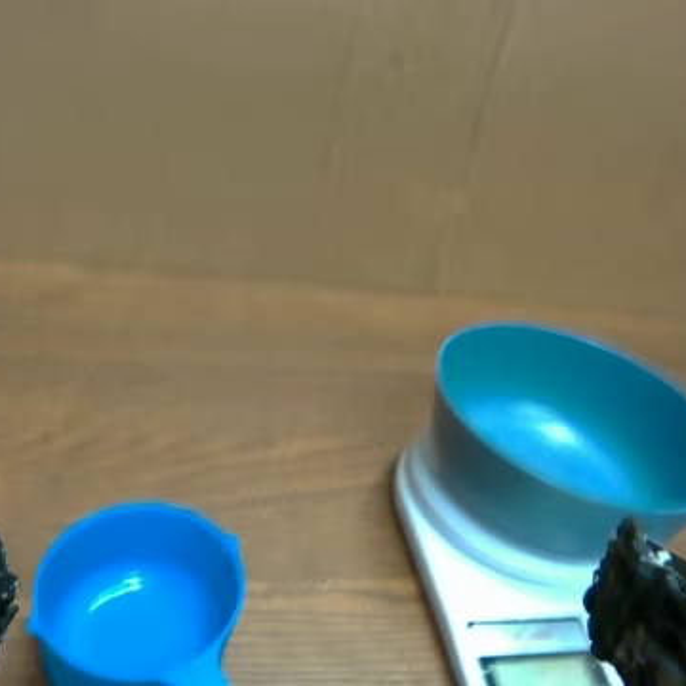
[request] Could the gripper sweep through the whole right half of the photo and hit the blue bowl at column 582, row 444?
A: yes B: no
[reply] A
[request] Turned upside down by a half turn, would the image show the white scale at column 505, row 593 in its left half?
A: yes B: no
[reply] A
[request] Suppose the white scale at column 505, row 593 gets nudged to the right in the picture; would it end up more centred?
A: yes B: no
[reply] B
